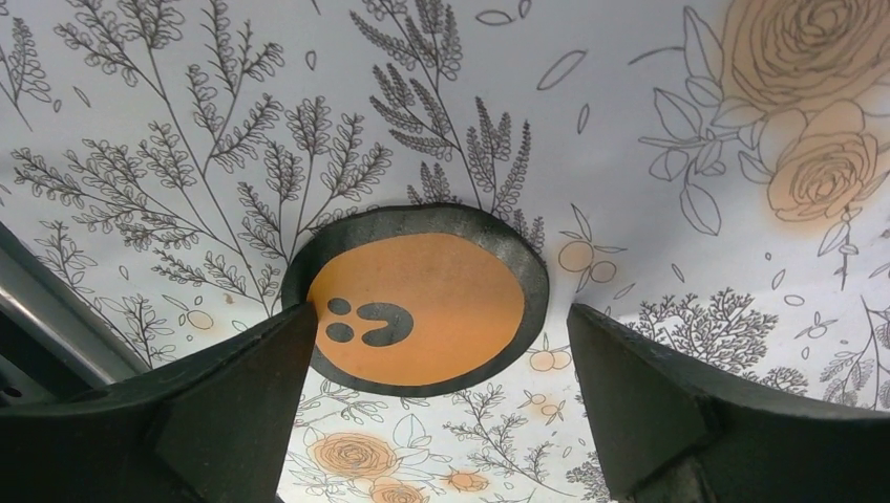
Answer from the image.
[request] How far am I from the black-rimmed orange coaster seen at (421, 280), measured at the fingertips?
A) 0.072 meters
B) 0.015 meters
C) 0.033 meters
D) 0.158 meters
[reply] B)
